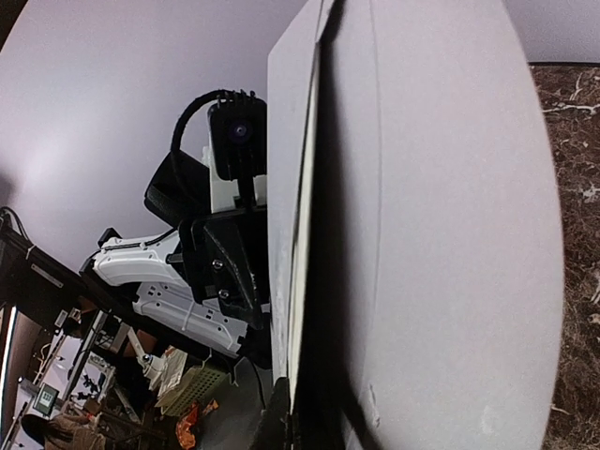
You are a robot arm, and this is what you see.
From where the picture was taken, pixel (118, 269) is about 0.404 m away.
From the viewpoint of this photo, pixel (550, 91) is 0.393 m away.
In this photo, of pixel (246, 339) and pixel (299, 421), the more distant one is pixel (246, 339).
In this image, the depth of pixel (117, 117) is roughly 0.560 m.
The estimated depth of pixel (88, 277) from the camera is 0.408 m.
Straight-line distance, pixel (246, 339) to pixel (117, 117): 0.493 m.
